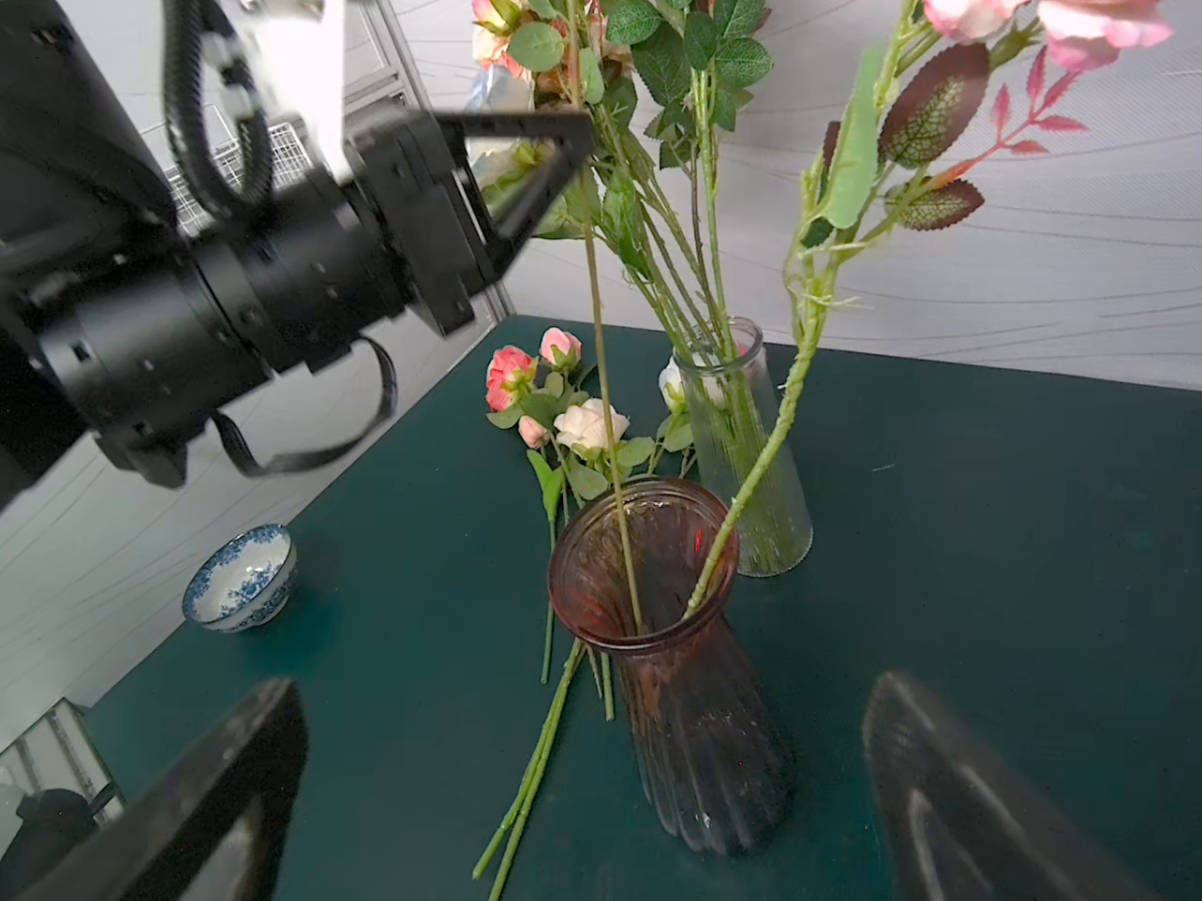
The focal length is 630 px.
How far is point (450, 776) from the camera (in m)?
0.486
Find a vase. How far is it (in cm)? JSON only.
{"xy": [714, 751], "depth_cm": 35.3}
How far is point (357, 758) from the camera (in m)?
0.520
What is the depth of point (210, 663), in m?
0.654
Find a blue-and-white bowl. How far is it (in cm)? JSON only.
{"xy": [239, 591], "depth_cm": 70.6}
